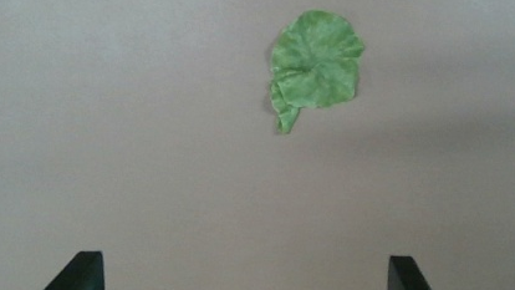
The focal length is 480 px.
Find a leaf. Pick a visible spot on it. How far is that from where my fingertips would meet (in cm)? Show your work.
Where the fingertips would meet: at (247, 279), depth: about 16.4 cm
Leaf: at (316, 54), depth: about 56.2 cm
Ahead = object depth - fingertip depth = 56.2 - 16.4 = 39.8 cm
Right of the fingertips: about 5.6 cm
Down from the fingertips: about -11.3 cm
Distance = sqrt(ahead^2 + right^2 + down^2) = sqrt(39.8^2 + 5.6^2 + (-11.3)^2) = 41.8 cm
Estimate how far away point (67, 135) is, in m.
0.585
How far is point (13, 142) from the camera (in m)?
0.587
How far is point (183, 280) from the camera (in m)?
0.611
